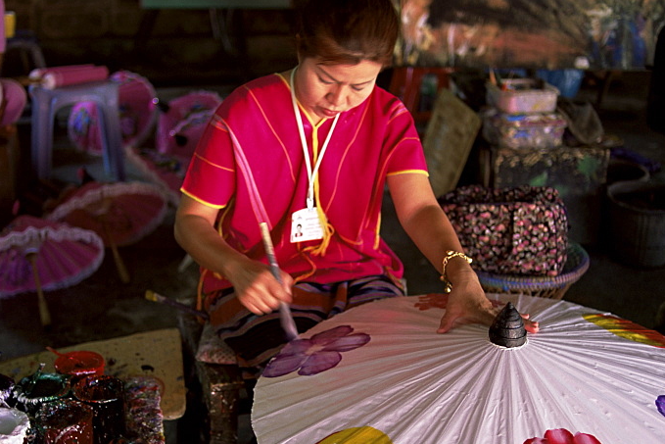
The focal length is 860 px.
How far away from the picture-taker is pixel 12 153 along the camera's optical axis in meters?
4.08

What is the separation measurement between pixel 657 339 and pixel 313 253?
84 cm

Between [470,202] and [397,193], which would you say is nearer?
[397,193]

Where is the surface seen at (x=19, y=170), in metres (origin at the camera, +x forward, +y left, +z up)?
(4.48, 1.65, 0.27)

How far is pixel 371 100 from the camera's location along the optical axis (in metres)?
2.19

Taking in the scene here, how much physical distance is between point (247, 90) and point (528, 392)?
1.02 metres

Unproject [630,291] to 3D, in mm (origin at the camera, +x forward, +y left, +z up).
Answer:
(3618, -1246, -291)

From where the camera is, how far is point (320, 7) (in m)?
1.85

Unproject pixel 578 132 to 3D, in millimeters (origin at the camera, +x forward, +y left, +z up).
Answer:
(3918, -1119, 407)

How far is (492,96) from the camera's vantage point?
3.95 m

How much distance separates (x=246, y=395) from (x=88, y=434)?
74cm

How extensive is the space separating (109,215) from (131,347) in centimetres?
147

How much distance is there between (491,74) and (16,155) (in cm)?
239

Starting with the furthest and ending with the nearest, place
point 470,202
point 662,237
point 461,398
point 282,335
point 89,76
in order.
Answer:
1. point 89,76
2. point 662,237
3. point 470,202
4. point 282,335
5. point 461,398

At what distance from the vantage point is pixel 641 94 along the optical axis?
6673mm

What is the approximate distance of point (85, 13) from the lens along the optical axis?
22.2 feet

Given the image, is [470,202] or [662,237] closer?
[470,202]

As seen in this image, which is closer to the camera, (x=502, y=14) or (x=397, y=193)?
(x=397, y=193)

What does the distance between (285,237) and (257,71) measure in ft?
17.1

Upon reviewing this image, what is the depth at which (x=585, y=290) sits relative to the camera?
3629 mm

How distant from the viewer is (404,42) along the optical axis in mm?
4589

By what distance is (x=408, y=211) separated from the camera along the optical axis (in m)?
2.16

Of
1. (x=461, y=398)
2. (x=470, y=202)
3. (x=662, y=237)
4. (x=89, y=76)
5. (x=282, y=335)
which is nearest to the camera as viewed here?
(x=461, y=398)
